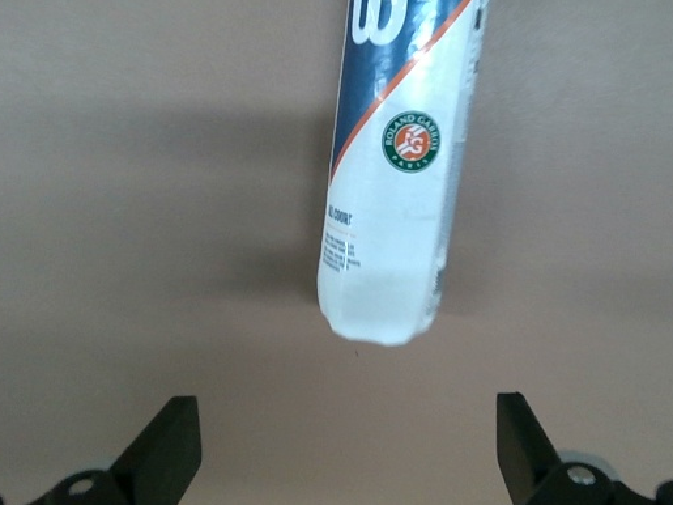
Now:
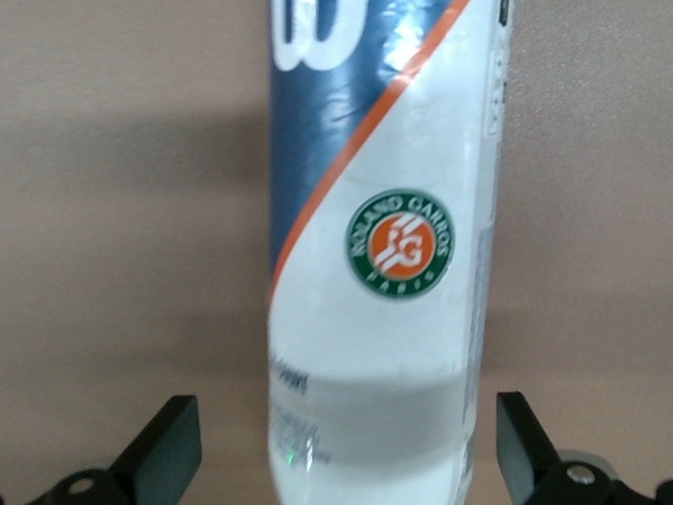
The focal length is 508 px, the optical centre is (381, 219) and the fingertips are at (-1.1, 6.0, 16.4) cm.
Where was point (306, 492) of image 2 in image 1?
[342, 283]
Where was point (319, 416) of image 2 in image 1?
[356, 238]
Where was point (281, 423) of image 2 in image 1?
[330, 249]
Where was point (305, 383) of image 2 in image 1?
[350, 219]
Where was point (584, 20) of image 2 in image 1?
[534, 29]
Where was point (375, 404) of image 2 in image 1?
[388, 232]
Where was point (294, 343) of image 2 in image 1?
[346, 195]
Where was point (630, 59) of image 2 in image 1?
[562, 56]
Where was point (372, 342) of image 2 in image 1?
[391, 195]
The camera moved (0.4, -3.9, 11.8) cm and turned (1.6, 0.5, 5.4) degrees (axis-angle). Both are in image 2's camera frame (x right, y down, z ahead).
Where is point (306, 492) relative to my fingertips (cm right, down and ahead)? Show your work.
In image 1: (342, 283)
Lens distortion: small
Without the rotation = (342, 283) rotated by (-1.6, -0.5, -5.4) degrees = (344, 301)
Shift in y = 301 - 492 = -191 px
Pixels from centre = 301 - 219 = 82 px
Depth = (focal length * move down - pixels from centre * move ahead) / shift = (508 * (-3.9) - 82 * 11.8) / (-191) = (-1981.2 - 967.6) / (-191) = -2948.8 / (-191) = 15.4 cm
Right of the camera = (x - centre x) * depth / focal length = (306 - 381) * 15.4 / 508 = -2.3 cm
Down from the camera = (y - centre y) * depth / focal length = (492 - 219) * 15.4 / 508 = 8.3 cm
Offset = (right, down, depth) - fingertips = (-2.3, 8.3, 15.4) - (-1.1, 6.0, 16.4) = (-1.2, 2.3, -1.0) cm
Is that point where the fingertips would close? no
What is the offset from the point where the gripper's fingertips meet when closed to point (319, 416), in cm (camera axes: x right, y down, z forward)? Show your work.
In image 1: (356, 238)
Lens distortion: small
Without the rotation = (356, 238) rotated by (-1.6, -0.5, -5.4) degrees = (354, 255)
Shift in y = 255 - 416 = -161 px
Pixels from centre = 255 - 219 = 36 px
Depth = (focal length * move down - pixels from centre * move ahead) / shift = (508 * (-3.9) - 36 * 11.8) / (-161) = (-1981.2 - 424.8) / (-161) = -2406 / (-161) = 14.9 cm
Right of the camera = (x - centre x) * depth / focal length = (319 - 381) * 14.9 / 508 = -1.8 cm
Down from the camera = (y - centre y) * depth / focal length = (416 - 219) * 14.9 / 508 = 5.8 cm
Offset = (right, down, depth) - fingertips = (-1.8, 5.8, 14.9) - (-1.1, 6.0, 16.4) = (-0.7, -0.2, -1.5) cm
Is that point where the fingertips would close? yes
